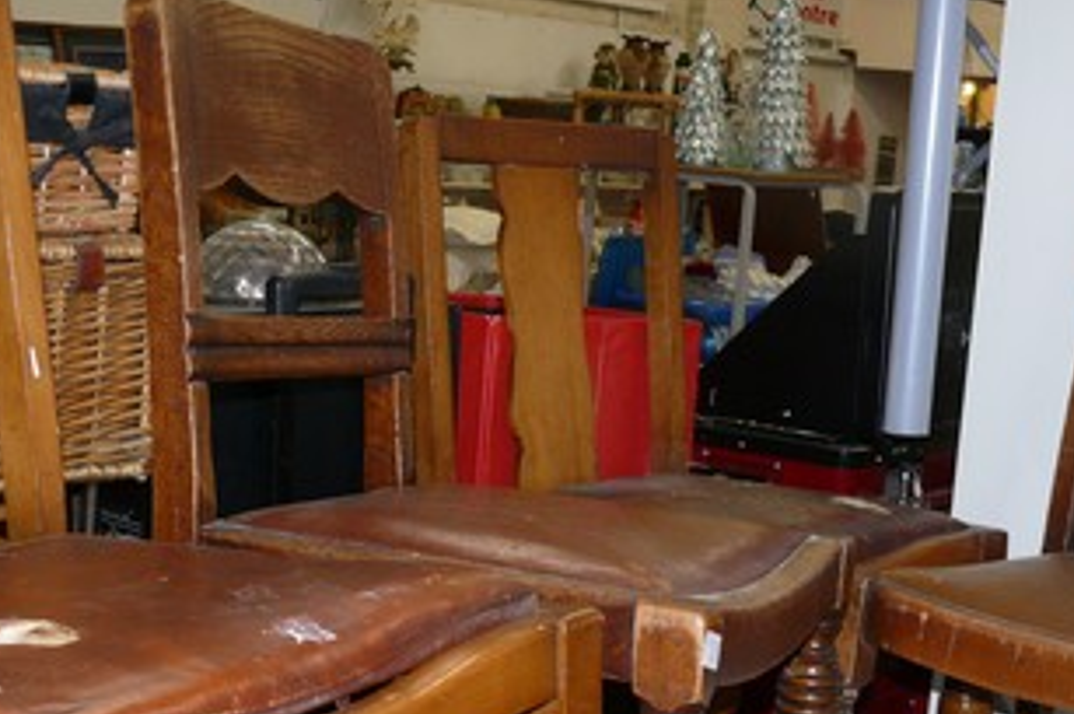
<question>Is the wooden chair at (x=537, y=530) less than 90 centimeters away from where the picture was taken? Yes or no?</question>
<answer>no</answer>
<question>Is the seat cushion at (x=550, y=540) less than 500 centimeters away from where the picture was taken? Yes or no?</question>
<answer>yes</answer>
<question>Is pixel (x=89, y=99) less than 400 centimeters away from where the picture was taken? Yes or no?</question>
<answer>yes</answer>
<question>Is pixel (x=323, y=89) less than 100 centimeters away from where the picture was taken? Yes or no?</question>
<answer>no</answer>
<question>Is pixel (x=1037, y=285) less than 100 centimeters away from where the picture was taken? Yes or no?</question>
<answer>no</answer>
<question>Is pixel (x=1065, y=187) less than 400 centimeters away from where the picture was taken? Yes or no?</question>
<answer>yes</answer>
